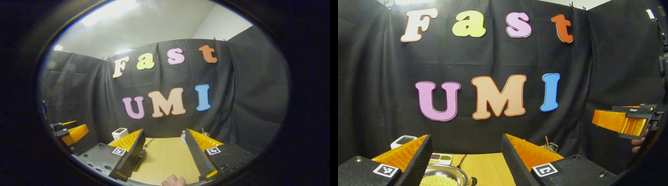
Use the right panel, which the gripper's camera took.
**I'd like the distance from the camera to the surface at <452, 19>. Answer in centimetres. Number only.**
78.6

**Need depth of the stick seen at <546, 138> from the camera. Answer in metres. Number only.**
0.884

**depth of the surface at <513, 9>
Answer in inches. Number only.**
33.4

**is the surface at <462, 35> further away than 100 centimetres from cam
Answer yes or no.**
No

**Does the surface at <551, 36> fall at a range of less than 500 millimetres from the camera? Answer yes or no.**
No

